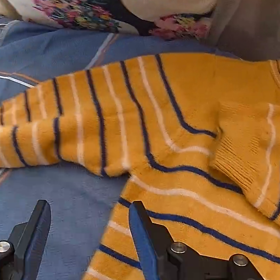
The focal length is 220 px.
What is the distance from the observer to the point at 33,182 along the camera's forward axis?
215 millimetres

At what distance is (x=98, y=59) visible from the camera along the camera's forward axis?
30.6cm

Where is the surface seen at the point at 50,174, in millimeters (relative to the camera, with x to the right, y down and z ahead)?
(-97, 38, 221)

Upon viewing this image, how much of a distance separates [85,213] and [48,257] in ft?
0.19

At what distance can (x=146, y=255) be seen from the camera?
8.0 centimetres

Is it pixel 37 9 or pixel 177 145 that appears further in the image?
pixel 37 9

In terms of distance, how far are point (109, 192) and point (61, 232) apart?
62 mm

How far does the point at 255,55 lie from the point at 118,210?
33.6cm

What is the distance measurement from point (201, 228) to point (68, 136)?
0.16 m

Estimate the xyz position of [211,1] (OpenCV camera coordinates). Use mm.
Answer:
(103, -175, 227)

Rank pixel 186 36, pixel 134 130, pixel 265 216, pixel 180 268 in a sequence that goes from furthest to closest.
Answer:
pixel 186 36
pixel 134 130
pixel 265 216
pixel 180 268

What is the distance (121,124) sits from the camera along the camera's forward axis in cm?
23.3

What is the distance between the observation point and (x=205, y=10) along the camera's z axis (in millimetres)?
246

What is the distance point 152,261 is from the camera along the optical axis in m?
0.07

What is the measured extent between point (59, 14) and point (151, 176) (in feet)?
0.97

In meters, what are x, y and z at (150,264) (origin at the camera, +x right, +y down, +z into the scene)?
(0.006, 0.047, 0.074)

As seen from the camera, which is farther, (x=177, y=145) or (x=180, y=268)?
(x=177, y=145)

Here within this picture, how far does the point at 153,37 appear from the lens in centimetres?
31.7

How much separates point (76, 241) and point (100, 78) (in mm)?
192

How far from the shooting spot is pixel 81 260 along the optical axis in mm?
170

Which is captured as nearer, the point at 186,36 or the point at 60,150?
the point at 60,150

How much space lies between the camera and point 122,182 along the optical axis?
8.56 inches

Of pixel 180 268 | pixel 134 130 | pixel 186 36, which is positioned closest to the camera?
pixel 180 268
